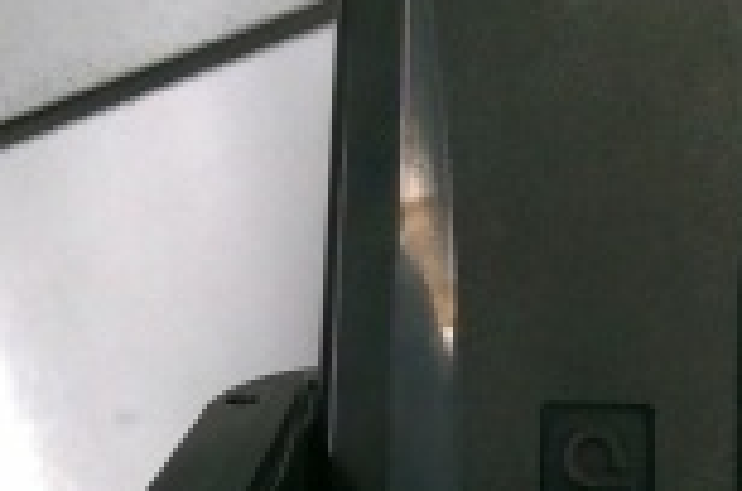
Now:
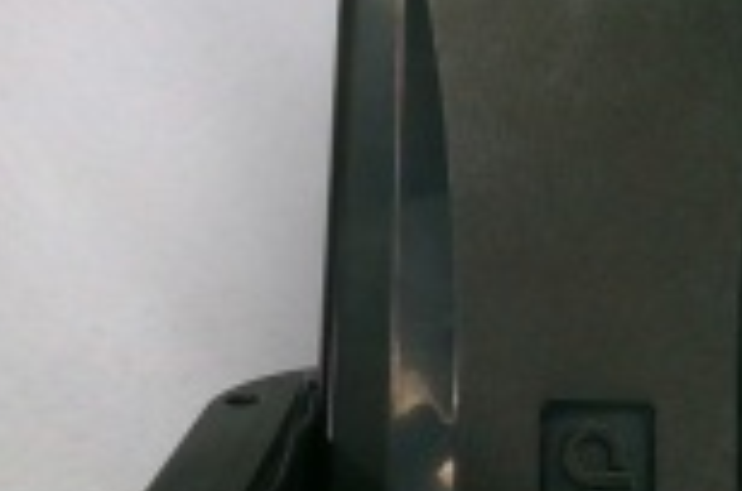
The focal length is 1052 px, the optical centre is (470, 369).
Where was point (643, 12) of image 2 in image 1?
moved
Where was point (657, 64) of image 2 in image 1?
moved
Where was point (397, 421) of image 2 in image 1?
moved
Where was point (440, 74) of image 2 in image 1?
moved
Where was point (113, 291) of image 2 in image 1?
out of view
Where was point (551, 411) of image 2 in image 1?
moved
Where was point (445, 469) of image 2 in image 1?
moved
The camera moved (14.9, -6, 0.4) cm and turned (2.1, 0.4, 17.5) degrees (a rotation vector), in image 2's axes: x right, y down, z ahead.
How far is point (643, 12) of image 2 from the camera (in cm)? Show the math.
Same point in image 1: it moved, so can't triangulate
Estimated depth ≈ 8.6 cm
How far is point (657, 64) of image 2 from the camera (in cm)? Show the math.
Same point in image 1: it moved, so can't triangulate
Estimated depth ≈ 8.5 cm
